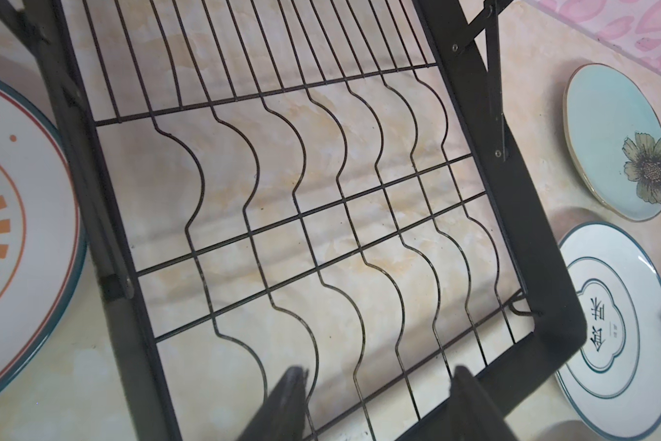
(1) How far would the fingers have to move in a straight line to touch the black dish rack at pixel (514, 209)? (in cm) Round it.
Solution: 23
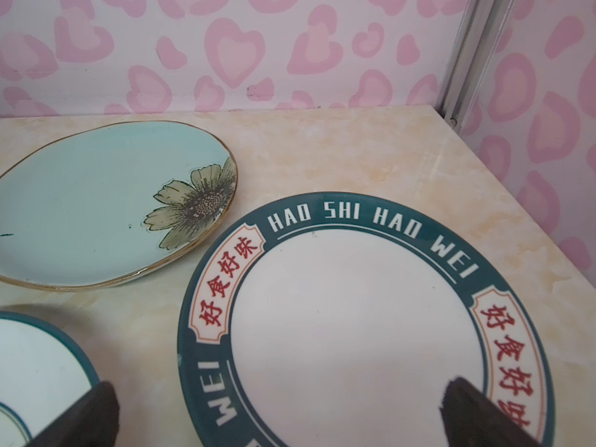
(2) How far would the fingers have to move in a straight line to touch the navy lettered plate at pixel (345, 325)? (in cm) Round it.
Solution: 13
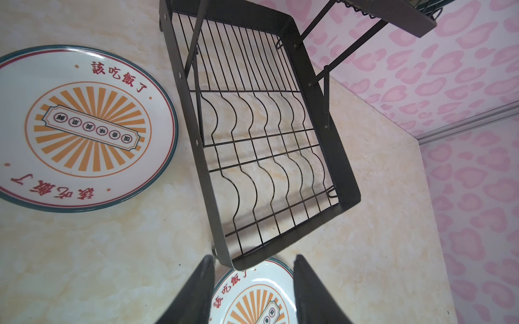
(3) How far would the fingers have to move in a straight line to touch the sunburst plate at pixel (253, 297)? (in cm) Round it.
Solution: 23
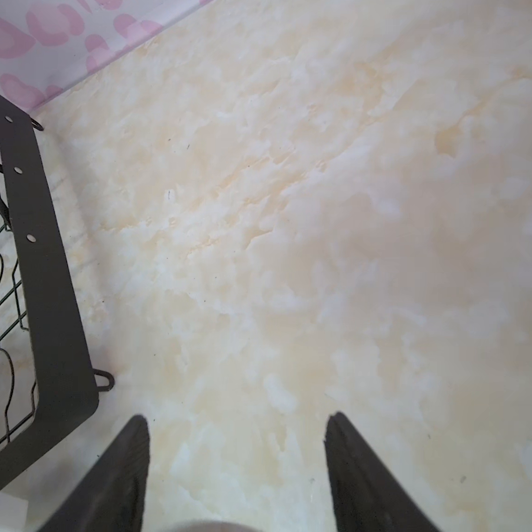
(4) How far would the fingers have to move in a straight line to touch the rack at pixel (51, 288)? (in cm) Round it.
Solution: 23
